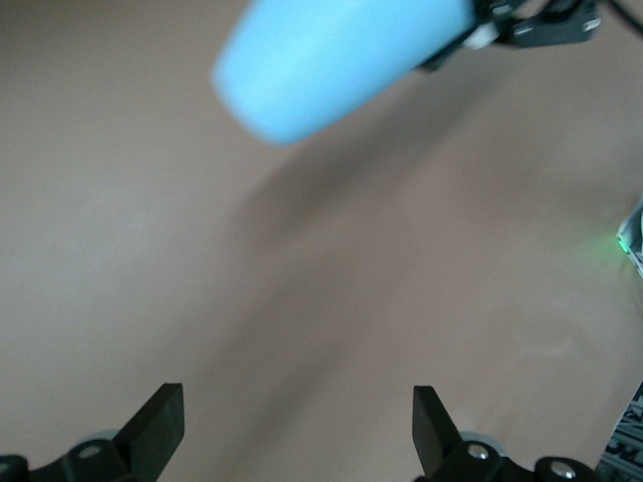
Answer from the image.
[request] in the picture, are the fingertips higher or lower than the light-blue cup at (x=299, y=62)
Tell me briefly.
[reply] In the picture, the fingertips appear lower than the light-blue cup at (x=299, y=62).
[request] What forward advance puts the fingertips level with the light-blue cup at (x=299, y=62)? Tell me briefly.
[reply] To be level with the light-blue cup at (x=299, y=62), the gripper must still advance 9.9 centimeters.
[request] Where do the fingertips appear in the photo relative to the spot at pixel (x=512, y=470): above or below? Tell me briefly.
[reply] In the photo, the fingertips are above the spot at pixel (x=512, y=470).
